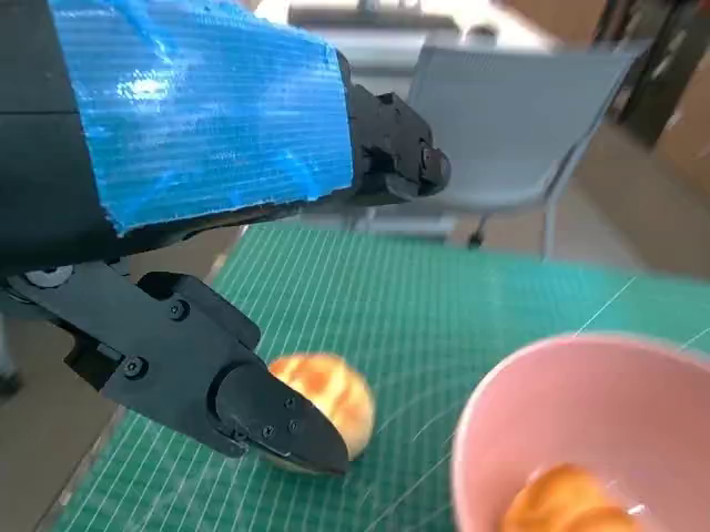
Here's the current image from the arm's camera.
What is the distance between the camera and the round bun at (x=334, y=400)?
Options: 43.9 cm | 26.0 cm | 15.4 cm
26.0 cm
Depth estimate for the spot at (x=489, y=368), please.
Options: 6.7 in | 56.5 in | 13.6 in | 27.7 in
13.6 in
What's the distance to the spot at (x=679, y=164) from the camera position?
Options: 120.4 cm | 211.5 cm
211.5 cm
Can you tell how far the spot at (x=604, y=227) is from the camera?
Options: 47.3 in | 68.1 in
68.1 in
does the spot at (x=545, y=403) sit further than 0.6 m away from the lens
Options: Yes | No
No
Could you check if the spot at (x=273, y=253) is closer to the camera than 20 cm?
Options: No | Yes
No
